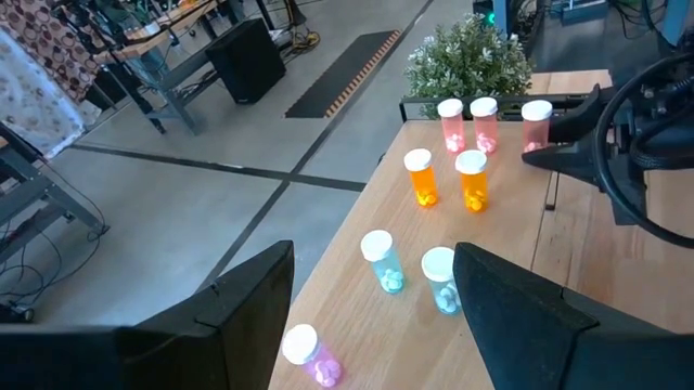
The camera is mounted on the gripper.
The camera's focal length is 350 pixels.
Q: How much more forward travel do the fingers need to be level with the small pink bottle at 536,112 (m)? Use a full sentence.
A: To be level with the small pink bottle at 536,112, the gripper must still advance 0.262 m.
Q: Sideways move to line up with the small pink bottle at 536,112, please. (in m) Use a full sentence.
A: The left/right gap between the gripper fingers and the small pink bottle at 536,112 measures 0.176 m to the right.
